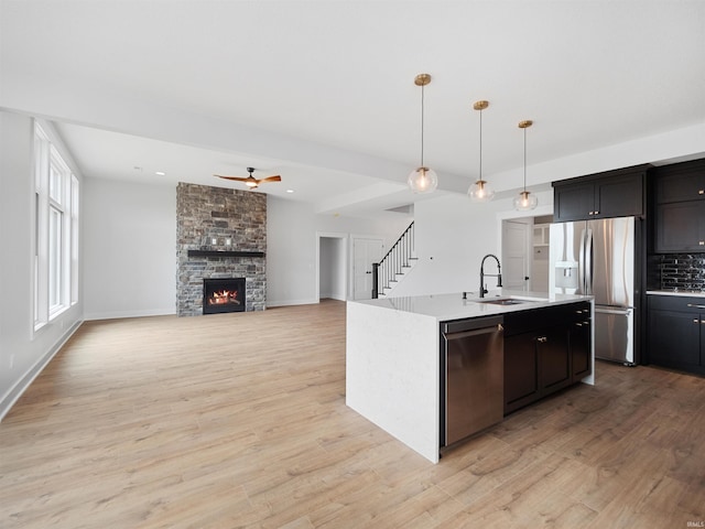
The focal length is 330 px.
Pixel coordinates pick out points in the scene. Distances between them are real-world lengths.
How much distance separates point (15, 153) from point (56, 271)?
2.90 meters

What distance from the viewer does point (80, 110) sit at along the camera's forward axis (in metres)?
3.04

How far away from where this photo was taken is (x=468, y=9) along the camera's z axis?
2055 millimetres

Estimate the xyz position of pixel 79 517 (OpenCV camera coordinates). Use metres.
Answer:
(-1.40, 1.30, 1.69)

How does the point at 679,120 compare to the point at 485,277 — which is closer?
the point at 679,120

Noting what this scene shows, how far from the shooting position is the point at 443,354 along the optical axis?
7.07ft

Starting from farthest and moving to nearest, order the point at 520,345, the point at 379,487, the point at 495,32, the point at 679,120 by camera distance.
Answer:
the point at 679,120 → the point at 520,345 → the point at 495,32 → the point at 379,487

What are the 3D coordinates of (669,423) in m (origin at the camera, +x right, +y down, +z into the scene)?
(2.58, 1.30, 2.68)

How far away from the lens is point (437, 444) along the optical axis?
2.16m

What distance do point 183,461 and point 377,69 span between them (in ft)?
10.6

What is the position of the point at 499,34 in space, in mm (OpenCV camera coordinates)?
(1020, -1593, 2279)

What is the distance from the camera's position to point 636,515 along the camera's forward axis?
1.72m

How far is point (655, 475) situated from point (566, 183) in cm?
396

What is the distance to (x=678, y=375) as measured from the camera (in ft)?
12.6

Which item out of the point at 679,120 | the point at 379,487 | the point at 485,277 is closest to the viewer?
the point at 379,487

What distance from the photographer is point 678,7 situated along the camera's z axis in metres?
2.01

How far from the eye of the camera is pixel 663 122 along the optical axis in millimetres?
3623

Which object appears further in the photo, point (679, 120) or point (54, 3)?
point (679, 120)

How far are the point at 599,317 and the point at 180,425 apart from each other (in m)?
5.11

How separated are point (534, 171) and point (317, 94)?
12.5 feet

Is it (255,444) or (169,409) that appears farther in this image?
(169,409)

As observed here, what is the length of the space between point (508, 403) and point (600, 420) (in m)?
0.82

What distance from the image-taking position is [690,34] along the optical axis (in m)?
2.25
